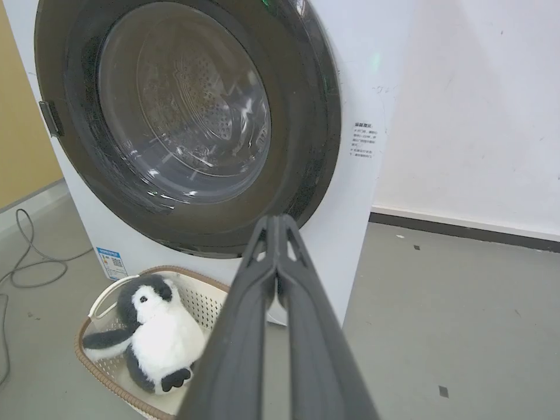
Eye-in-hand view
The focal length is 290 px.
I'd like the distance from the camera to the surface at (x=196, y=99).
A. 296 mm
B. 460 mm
B

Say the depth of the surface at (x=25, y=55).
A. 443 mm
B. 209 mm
A

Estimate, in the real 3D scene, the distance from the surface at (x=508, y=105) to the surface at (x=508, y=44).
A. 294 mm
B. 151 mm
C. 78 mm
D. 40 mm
B

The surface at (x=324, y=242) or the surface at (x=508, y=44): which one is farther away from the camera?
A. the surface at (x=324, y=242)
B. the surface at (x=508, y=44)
B

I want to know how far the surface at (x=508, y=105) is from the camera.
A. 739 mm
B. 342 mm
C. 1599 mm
A

